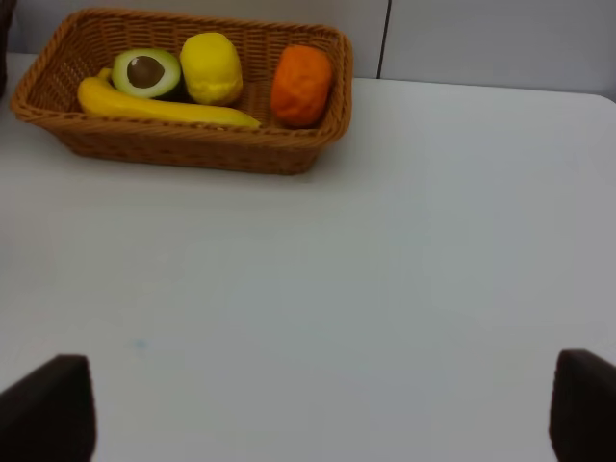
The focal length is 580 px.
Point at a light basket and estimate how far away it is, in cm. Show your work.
Location: (184, 155)
Edges: (22, 77), (352, 104)
Span in pixels = sqrt((352 - 22)^2 + (104 - 77)^2) = 331 px
Physical span: about 29.5 cm
Depth = focal length * physical span / span in pixels = 580 * 29.5 / 331 = 51.7 cm
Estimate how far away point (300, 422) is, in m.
0.390
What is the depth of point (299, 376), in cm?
41.3
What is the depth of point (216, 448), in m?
0.376
